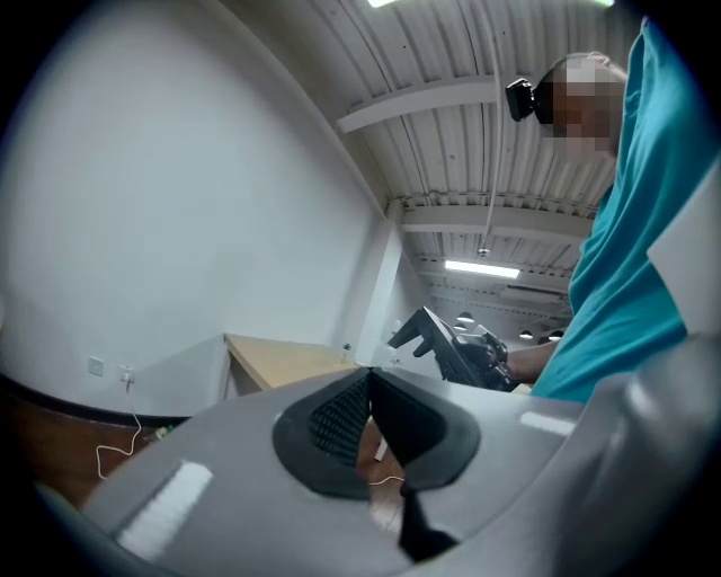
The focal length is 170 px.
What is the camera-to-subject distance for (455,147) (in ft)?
3.937

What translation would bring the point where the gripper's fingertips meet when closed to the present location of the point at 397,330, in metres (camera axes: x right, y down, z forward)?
(0.482, 0.552, 2.224)

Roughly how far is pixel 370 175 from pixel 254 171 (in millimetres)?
1201

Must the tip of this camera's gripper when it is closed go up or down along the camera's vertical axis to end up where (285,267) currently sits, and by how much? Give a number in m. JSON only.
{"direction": "up", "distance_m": 0.200}

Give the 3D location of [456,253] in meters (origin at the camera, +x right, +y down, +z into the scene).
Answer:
(1.765, -0.652, 2.919)

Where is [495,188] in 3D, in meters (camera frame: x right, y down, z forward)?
(1.164, -0.871, 1.147)

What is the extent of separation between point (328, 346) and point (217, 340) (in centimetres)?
104.9

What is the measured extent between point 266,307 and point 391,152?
6.102 ft

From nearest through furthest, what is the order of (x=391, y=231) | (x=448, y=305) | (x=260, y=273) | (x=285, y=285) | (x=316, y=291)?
(x=260, y=273) < (x=285, y=285) < (x=316, y=291) < (x=391, y=231) < (x=448, y=305)

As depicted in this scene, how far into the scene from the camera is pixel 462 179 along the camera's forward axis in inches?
59.45

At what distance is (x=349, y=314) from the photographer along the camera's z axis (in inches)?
74.87

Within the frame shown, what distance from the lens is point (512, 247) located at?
2.127m

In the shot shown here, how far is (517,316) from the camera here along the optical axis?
4.168 m

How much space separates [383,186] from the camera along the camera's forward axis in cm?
191.1

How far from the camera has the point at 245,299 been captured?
952mm

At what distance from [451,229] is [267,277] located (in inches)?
79.84

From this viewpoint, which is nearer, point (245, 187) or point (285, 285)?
point (245, 187)

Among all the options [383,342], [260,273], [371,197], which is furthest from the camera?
[383,342]

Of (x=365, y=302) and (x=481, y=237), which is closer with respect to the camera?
(x=365, y=302)

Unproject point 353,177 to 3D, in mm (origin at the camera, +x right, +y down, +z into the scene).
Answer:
(-94, -1146, 1588)

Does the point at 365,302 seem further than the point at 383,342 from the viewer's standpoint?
No

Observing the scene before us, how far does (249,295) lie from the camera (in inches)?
38.43

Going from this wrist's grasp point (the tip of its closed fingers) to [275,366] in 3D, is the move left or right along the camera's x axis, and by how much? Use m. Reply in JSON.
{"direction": "left", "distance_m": 0.422}

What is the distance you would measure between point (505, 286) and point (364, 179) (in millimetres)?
3602

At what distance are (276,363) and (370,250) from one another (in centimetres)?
162.6

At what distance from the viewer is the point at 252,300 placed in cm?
99.8

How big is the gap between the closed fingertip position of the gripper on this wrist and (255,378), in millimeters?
749
